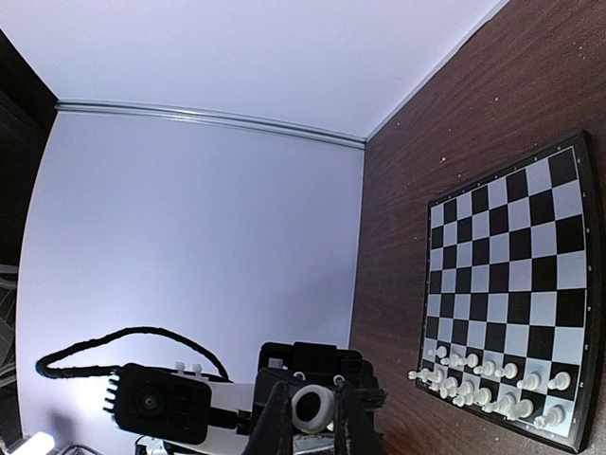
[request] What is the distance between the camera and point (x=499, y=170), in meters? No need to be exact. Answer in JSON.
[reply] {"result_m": 0.32}
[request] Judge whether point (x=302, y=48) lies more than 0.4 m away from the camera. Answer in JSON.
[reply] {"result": true}
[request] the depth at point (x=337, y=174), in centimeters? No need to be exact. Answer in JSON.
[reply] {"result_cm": 86}
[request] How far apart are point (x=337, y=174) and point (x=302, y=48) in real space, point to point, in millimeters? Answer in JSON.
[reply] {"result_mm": 387}
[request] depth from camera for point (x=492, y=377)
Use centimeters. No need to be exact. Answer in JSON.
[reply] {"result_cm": 28}
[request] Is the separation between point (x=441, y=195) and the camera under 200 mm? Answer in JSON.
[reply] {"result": false}
